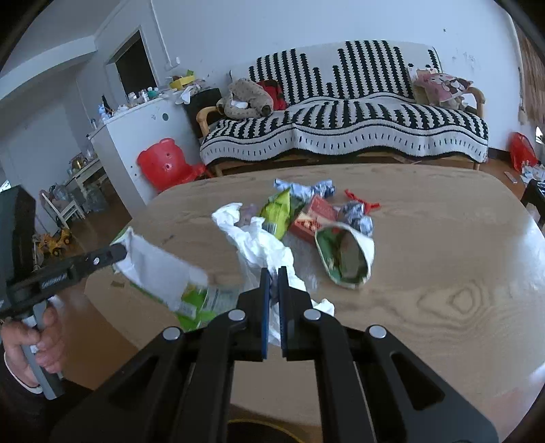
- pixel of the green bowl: No green bowl visible
- depth reading for the green wrapper at (278, 211) (cm): 29.9
